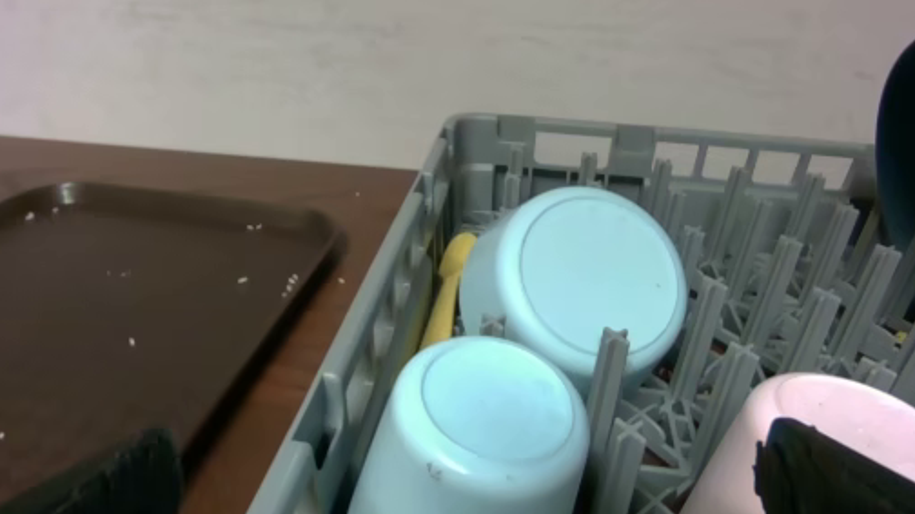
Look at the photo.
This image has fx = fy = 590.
### Left or right: where is the large dark brown serving tray @ (x=77, y=324) relative to the jaws?
left

### Relative to the gripper, is the grey rack @ (x=783, y=264) on the left?
no

### The light blue cup @ (x=574, y=271) sideways from the fingers: how far? I need it in inches. No need to be exact. Number only. Use signs: + is right.
2

### how much further does the gripper need to advance to be level with the large dark brown serving tray @ (x=77, y=324)
I need it in inches. No need to be exact. Number only.
10

